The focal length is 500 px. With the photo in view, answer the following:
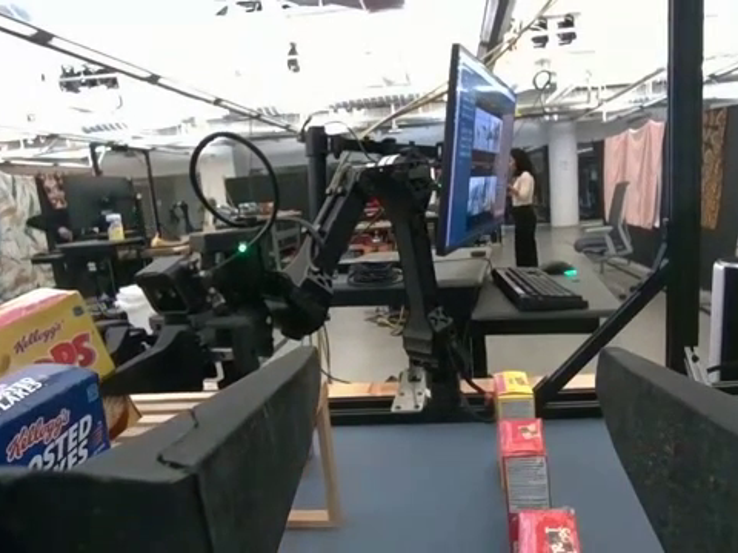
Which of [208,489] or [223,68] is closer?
[208,489]

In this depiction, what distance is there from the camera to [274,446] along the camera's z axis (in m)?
0.083

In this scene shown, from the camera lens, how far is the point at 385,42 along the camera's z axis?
4.729 metres

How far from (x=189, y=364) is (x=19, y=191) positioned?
20.315 feet

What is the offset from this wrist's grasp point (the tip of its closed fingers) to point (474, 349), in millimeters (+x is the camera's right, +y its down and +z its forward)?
(248, 165, 1133)

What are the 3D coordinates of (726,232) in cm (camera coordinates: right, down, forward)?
(274.5, -33.7, 356.2)

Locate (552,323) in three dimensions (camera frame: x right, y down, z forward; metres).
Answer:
(0.422, 0.108, 1.106)

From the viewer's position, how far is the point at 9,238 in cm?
540.0

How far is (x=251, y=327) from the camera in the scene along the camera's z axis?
47.2 cm

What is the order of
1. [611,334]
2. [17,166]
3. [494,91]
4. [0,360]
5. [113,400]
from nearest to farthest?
[0,360] → [113,400] → [611,334] → [494,91] → [17,166]

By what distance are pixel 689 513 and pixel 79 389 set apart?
249 mm

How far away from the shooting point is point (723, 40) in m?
3.673

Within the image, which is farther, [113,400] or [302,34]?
[302,34]

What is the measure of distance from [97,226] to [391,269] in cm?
349.7

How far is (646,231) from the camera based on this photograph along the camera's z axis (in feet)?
15.504

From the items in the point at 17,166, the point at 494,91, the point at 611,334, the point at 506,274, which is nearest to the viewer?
the point at 611,334

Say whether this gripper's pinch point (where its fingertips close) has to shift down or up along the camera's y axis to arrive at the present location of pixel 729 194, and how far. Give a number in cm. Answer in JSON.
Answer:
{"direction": "up", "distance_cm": 64.6}

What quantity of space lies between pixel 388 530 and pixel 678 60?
2.293 feet

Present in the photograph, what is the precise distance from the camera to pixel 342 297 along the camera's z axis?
1.252 meters

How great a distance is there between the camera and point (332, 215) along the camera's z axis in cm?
61.9

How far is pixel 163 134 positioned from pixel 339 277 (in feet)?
15.281

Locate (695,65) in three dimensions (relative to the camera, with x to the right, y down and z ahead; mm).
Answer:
(437, -283, 625)

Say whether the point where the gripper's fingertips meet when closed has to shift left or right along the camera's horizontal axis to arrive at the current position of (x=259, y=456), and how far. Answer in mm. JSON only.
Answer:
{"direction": "left", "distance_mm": 37}

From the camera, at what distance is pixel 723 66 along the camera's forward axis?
3.714 m

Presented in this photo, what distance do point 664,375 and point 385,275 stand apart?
1.197 meters

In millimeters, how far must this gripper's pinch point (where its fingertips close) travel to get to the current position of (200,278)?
410

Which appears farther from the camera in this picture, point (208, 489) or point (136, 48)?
point (136, 48)
